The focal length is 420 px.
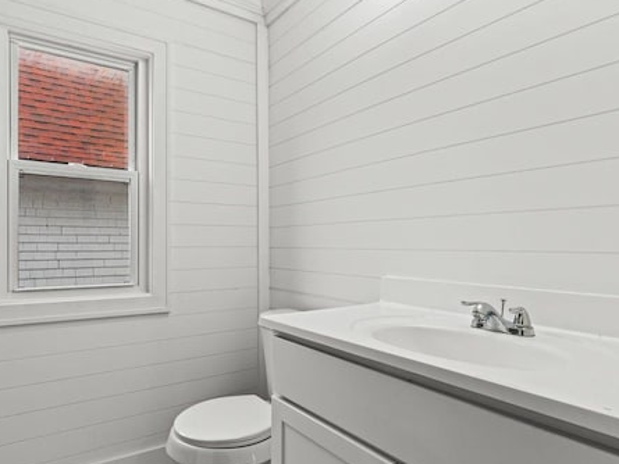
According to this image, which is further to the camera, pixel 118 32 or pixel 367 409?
pixel 118 32

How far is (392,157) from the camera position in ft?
5.16

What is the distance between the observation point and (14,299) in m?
1.60

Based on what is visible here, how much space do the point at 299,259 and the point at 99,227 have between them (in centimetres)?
95

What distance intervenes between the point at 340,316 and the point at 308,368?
238 millimetres

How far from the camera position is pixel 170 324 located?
6.38 ft

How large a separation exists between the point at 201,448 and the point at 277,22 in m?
2.03

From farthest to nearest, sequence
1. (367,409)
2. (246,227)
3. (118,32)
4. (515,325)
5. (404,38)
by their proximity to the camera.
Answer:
(246,227), (118,32), (404,38), (515,325), (367,409)

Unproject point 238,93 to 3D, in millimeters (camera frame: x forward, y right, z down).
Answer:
(2218, -380, -723)

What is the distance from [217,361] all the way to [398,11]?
1713mm

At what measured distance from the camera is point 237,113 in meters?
2.21

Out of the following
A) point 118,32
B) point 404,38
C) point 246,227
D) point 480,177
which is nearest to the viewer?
point 480,177

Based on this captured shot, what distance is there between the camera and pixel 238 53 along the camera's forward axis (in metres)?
2.23

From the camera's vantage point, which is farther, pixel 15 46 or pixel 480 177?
pixel 15 46

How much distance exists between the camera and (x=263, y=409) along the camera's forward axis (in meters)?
1.62

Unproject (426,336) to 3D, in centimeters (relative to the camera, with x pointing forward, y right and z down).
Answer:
(116, 31, 28)

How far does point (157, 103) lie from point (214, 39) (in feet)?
1.60

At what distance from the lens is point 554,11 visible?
3.80 feet

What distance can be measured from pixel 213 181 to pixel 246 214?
0.25 meters

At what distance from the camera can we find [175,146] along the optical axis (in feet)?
6.53

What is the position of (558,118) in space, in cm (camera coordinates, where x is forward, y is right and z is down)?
(114, 62, -28)

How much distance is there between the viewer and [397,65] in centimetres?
156
